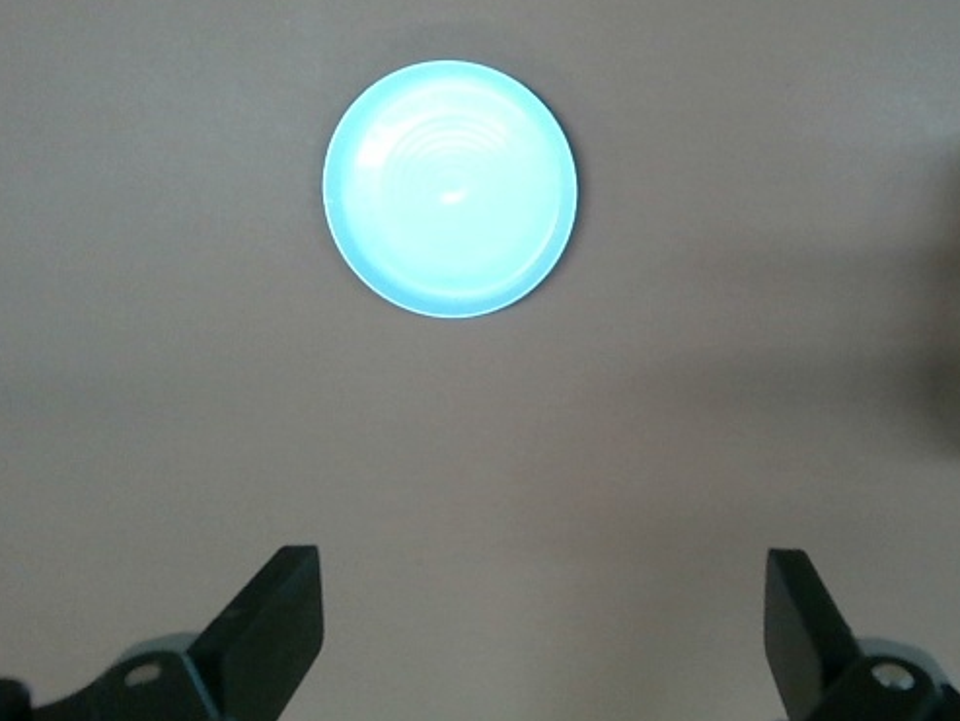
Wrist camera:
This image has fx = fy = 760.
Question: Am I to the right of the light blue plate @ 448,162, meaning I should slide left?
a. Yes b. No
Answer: a.

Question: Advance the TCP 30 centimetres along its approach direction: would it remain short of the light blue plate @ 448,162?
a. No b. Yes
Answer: b.

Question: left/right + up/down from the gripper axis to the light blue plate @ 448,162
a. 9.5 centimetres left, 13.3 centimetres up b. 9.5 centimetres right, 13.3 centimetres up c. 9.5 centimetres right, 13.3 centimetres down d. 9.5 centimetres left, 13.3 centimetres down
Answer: a.

